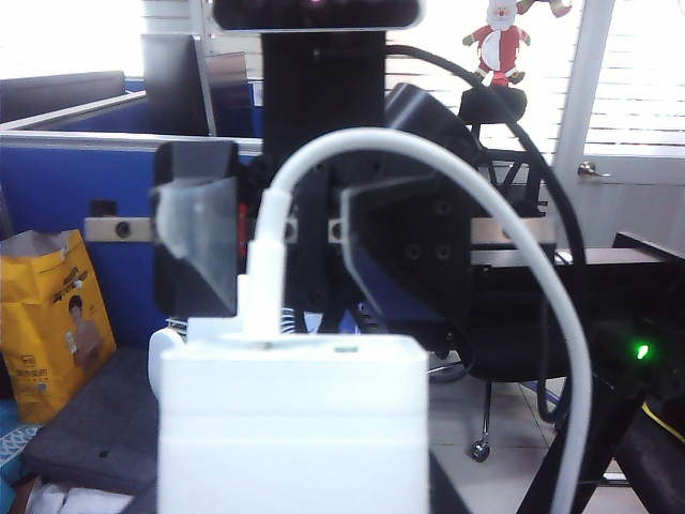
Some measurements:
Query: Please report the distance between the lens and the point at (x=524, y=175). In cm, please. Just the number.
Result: 188.2
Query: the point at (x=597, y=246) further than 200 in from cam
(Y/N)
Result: N
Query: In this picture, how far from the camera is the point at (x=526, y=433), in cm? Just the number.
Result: 178.5
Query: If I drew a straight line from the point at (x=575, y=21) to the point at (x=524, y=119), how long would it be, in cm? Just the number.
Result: 36.7
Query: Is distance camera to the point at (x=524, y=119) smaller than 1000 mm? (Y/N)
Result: N
